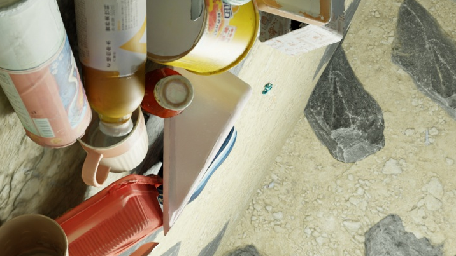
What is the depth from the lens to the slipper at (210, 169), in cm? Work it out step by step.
Opposite edges: (156, 189), (233, 147)
Physical size across the line of sight ~ 16.5 cm
Apparent size = sqrt((233 - 156)**2 + (189 - 147)**2) = 88 px
Focal length ~ 580 px
Distance = focal length * physical size / apparent size = 580 * 16.5 / 88 = 108.8 cm
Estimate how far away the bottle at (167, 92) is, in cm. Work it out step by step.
Opposite edges: (144, 92), (193, 92)
Physical size across the line of sight ~ 5.5 cm
Apparent size = 193 - 144 = 49 px
Distance = focal length * physical size / apparent size = 580 * 5.5 / 49 = 65.1 cm
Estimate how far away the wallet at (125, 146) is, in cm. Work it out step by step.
Opposite edges: (78, 141), (145, 121)
Physical size across the line of sight ~ 9.9 cm
Apparent size = sqrt((145 - 78)**2 + (141 - 121)**2) = 70 px
Distance = focal length * physical size / apparent size = 580 * 9.9 / 70 = 82.0 cm
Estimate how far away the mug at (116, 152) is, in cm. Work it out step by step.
Opposite edges: (96, 115), (96, 187)
Physical size across the line of sight ~ 8.7 cm
Apparent size = 187 - 115 = 72 px
Distance = focal length * physical size / apparent size = 580 * 8.7 / 72 = 70.1 cm
